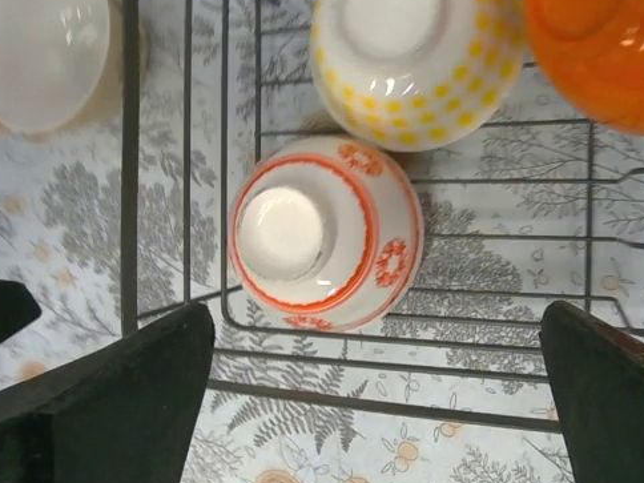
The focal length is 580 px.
Q1. For this image, determine the depth of the point at (395, 305).
A1. ~317 millimeters

Q2. what depth is the point at (234, 37) at
A2. ~385 millimeters

Q3. how far is it the point at (455, 36) to the point at (483, 262)
A3. ~131 millimeters

Q4. What depth would a depth sensor at the camera report for the point at (349, 430)?
A4. ~365 millimeters

Q5. Give the 3D distance separating the point at (234, 37) and the point at (306, 162).
A5. ~138 millimeters

Q6. Who is nearer to the camera, the point at (455, 36) or the point at (483, 262)?
A6. the point at (455, 36)

